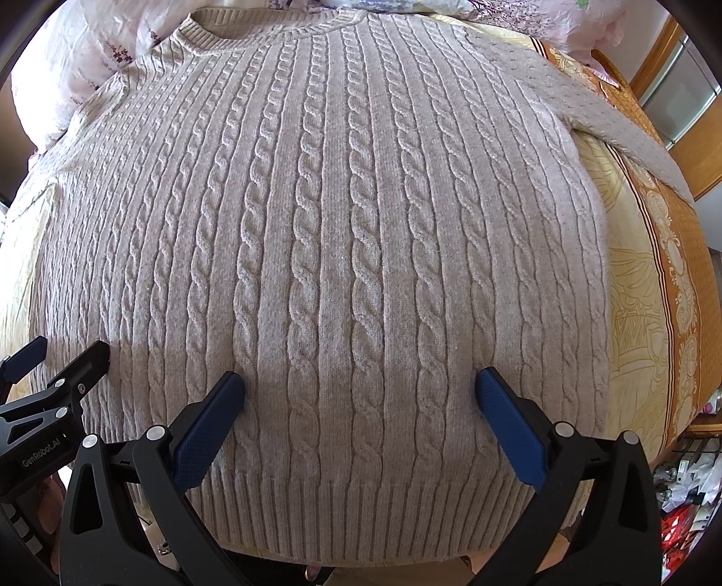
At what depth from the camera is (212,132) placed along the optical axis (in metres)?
0.158

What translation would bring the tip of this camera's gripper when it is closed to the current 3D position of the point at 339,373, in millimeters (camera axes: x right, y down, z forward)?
(-11, 2, 0)

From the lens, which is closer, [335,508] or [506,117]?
[335,508]

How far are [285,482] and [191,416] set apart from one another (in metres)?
0.071

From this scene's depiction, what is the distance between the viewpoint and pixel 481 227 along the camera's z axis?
14.2 centimetres

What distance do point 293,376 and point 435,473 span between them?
0.089m

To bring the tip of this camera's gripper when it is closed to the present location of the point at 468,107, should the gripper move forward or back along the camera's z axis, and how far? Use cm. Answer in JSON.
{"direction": "forward", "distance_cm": 3.3}

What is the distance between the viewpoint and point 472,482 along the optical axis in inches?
4.56

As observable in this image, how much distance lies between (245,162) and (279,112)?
4.8cm

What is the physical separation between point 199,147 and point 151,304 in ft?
0.375

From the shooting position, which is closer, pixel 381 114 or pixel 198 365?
pixel 198 365

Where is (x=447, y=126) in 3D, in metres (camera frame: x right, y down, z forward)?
(0.060, -0.113, 0.158)

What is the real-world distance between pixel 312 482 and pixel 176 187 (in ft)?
0.653

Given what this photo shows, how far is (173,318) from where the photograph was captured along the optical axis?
0.435 ft

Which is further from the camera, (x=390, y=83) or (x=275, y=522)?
(x=390, y=83)

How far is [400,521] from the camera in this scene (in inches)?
4.41

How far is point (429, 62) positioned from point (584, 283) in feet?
0.710

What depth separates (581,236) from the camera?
143 mm

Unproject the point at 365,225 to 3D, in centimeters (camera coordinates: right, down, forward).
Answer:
(0.4, -3.5, 14.3)

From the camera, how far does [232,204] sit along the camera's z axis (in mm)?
146

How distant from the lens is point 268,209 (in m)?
0.145

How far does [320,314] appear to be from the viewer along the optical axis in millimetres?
134

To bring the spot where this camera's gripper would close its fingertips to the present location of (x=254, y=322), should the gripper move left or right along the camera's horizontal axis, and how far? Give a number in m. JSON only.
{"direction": "left", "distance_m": 0.054}

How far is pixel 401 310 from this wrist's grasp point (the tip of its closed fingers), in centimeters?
3.5

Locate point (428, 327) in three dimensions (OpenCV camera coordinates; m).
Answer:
(0.034, 0.017, 0.133)
